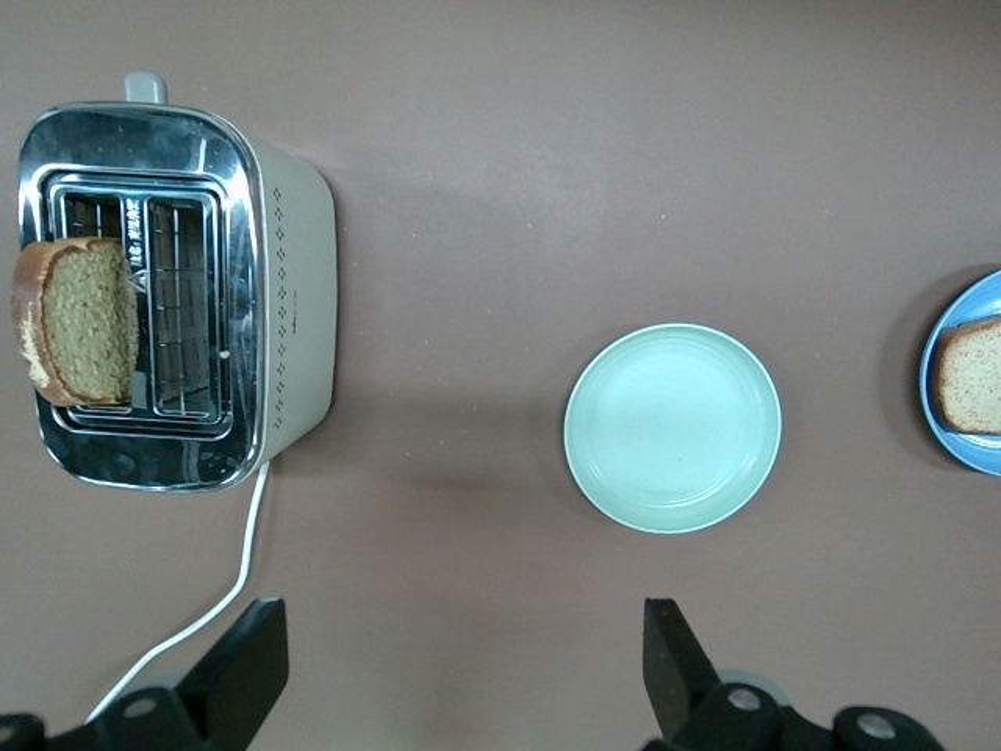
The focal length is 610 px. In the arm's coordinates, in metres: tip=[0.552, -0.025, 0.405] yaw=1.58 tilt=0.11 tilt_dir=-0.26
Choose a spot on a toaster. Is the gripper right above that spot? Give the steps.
Toaster: pixel (299, 313)
Where the gripper would land: (508, 361)
Offset right in the image ≈ -0.151 m
Offset up in the image ≈ 0.057 m
Image right, in the arm's axes = (cos(yaw), sin(yaw)) = (cos(1.58), sin(1.58)) = (-0.009, 1.000)
Image up, in the arm's axes = (-sin(yaw), cos(yaw)) = (-1.000, -0.009)
Move = offset right × image right + offset up × image up = -0.151 × (-0.009, 1.000) + 0.057 × (-1.000, -0.009) = (-0.056, -0.152) m
Target = tip + move = (0.552, -0.025) + (-0.056, -0.152) = (0.496, -0.177) m
Length of the move = √((-0.056)² + (-0.152)²) = 0.162 m
Lined up (within 0.02 m)? 0.162 ≥ 0.02, so no
